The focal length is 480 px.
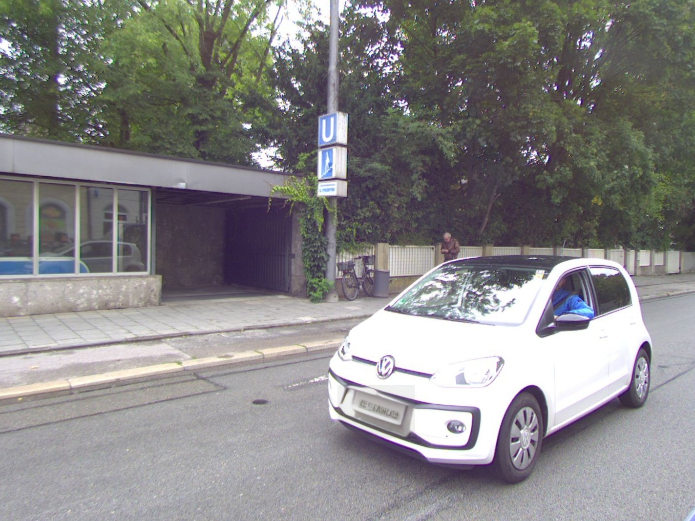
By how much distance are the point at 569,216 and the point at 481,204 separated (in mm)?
6625

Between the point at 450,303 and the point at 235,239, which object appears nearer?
the point at 450,303

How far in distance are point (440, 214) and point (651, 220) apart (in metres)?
20.8

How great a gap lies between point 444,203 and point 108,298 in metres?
10.0

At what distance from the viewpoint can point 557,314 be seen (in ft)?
14.6

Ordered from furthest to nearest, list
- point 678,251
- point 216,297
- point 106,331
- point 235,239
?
point 678,251
point 235,239
point 216,297
point 106,331

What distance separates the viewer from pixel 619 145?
49.2 feet

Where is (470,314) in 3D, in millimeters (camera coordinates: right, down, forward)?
(1321, 561, 5260)

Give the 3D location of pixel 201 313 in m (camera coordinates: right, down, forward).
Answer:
(-2.91, 1.02, 9.64)

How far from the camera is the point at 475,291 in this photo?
531 centimetres

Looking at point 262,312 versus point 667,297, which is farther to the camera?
point 667,297

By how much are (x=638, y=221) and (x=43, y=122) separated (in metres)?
27.1

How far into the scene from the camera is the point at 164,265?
14.2 metres

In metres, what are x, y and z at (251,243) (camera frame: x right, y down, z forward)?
(-2.76, -0.48, 13.90)

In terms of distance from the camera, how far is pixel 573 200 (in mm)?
21289

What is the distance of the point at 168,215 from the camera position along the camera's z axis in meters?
14.2

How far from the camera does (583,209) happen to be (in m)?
21.0

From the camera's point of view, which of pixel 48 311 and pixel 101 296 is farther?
pixel 101 296

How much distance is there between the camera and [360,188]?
1318 cm

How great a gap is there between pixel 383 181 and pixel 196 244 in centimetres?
600

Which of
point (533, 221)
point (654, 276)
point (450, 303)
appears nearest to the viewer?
point (450, 303)

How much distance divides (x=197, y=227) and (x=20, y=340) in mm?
8288

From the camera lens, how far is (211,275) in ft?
49.8
